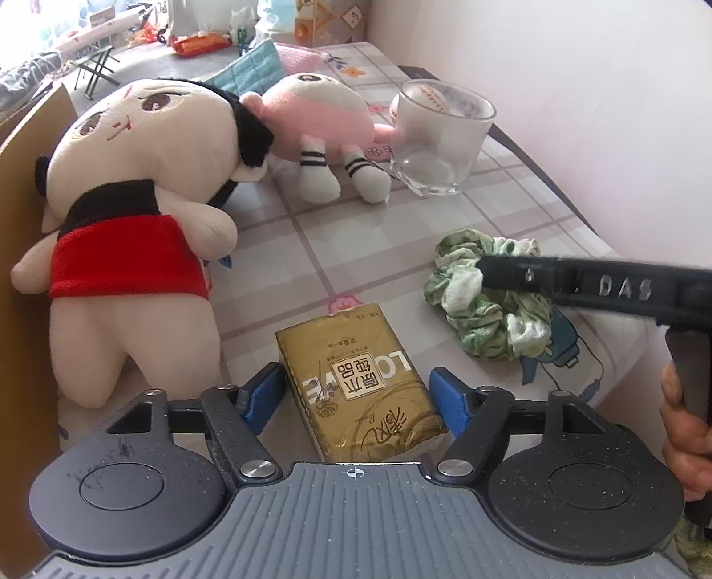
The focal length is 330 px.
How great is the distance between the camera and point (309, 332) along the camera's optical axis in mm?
132

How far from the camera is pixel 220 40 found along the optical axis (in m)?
1.620

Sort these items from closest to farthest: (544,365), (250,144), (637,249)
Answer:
1. (544,365)
2. (250,144)
3. (637,249)

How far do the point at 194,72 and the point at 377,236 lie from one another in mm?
1909

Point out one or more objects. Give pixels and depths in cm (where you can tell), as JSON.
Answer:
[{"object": "red-skirted plush doll", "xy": [134, 214], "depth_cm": 12.4}, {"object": "pink plush", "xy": [321, 116], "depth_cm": 20.6}, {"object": "glass tumbler", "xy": [441, 138]}, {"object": "checked tablecloth", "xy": [356, 250], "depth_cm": 21.1}]

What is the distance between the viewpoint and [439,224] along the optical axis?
0.232 m

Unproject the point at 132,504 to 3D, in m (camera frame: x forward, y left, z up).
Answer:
(0.042, 0.041, -0.039)

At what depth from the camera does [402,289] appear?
19.4 centimetres

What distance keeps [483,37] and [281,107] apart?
0.490 m

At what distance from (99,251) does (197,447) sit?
9.9 cm

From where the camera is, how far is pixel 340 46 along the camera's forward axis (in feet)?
1.423

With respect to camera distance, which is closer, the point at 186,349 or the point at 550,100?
the point at 186,349

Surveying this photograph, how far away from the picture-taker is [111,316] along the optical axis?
0.119 metres

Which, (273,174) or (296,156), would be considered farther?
(273,174)

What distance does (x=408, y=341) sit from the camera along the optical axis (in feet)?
0.564

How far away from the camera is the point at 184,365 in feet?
0.441

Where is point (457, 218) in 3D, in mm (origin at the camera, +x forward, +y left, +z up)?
(238, -74, 56)

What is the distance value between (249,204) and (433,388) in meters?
0.182
